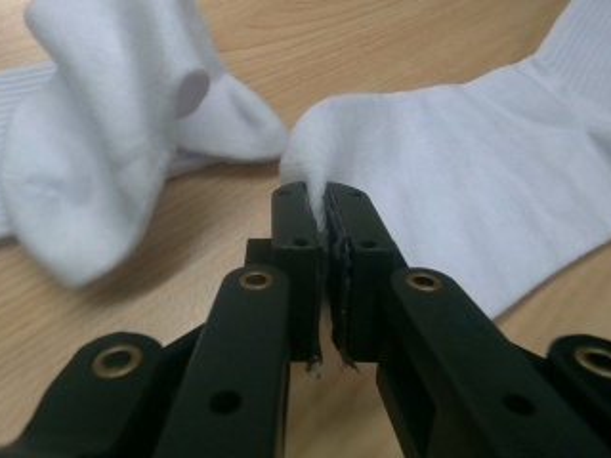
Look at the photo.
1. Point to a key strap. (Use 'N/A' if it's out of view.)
N/A
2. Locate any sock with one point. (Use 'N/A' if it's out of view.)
495,180
